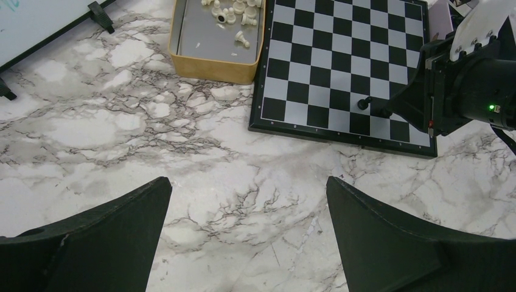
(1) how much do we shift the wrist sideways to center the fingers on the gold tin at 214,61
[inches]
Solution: Left by 1.9 inches.
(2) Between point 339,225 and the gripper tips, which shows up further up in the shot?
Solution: The gripper tips.
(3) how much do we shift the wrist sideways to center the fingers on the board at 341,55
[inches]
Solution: Right by 5.2 inches.
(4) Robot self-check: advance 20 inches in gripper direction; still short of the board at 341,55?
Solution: No.
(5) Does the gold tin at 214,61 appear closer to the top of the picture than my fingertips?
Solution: Yes.
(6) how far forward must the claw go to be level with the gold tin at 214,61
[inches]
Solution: Approximately 8.6 inches.
